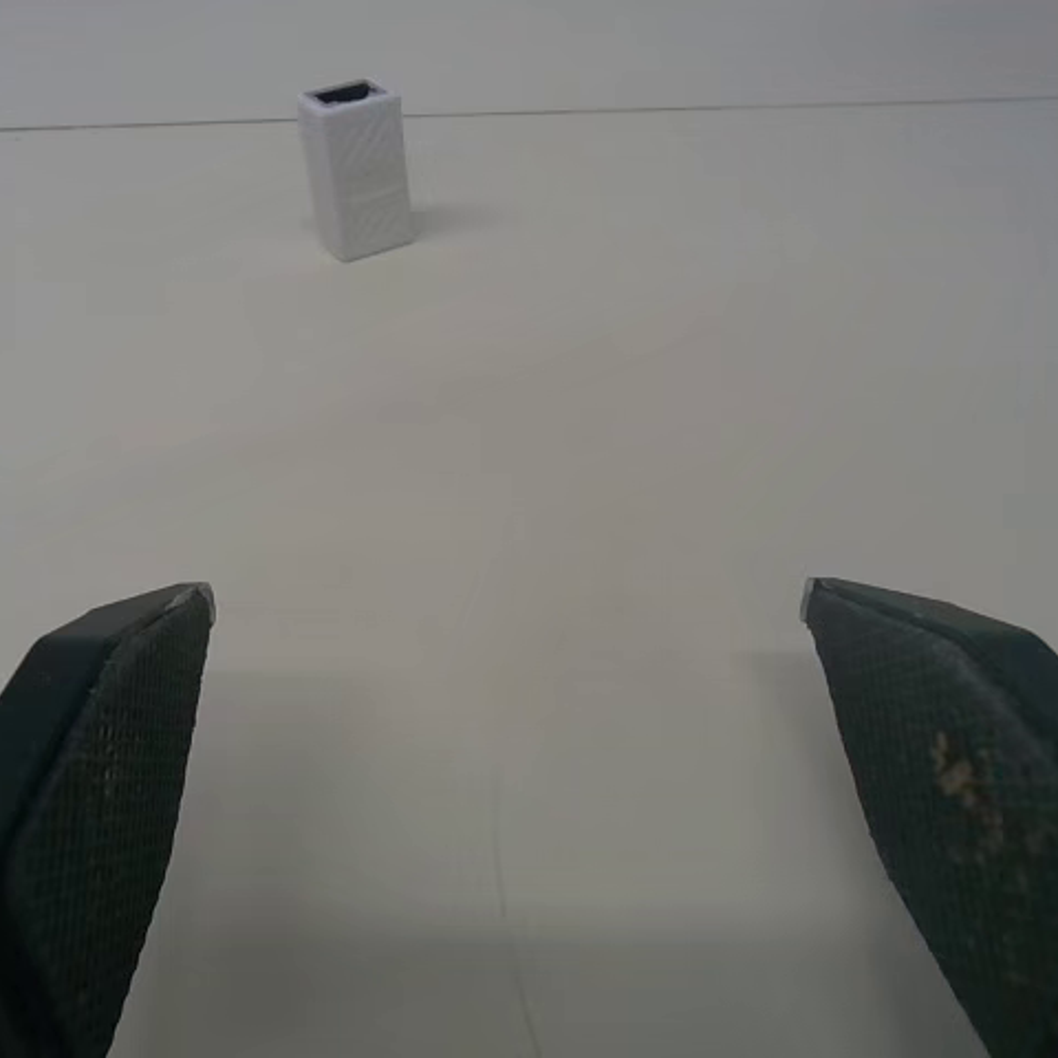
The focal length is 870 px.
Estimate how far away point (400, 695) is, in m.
0.11
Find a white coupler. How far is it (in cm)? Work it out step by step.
Position in the image: (351, 170)
Endpoints: (344, 84), (372, 254)
Span in the image = √((372 - 344)² + (254 - 84)²) = 172 px
Actual span ≈ 3.7 cm
Depth = focal length × actual span / span in the image = 870 × 3.7 / 172 = 18.7 cm
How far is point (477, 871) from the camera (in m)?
0.10
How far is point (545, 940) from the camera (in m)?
0.09
